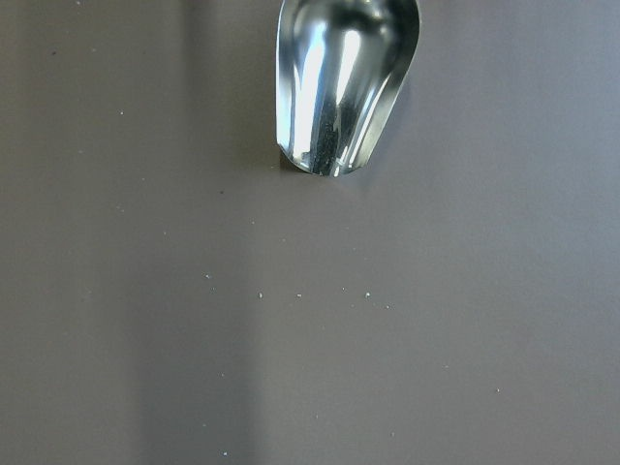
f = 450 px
**Work out how far the spot at <296, 262> is from the shiny steel scoop near <345, 87>. [m]**
Roughly 0.132 m

**For this image, determine the depth of the spot at <501, 260>. [m]**
Roughly 0.337 m

**Estimate the camera's range to the spot at <586, 231>. [m]**
Roughly 0.338 m

**distance camera the shiny steel scoop near <345, 87>
[m]**
Roughly 0.320 m

**Find out if the spot at <296, 262> is farther than 0.7 m from the camera**
No

**distance camera the spot at <485, 234>
[m]**
Roughly 0.338 m

**What's the range from the camera to the spot at <369, 218> in m?**
Roughly 0.338 m

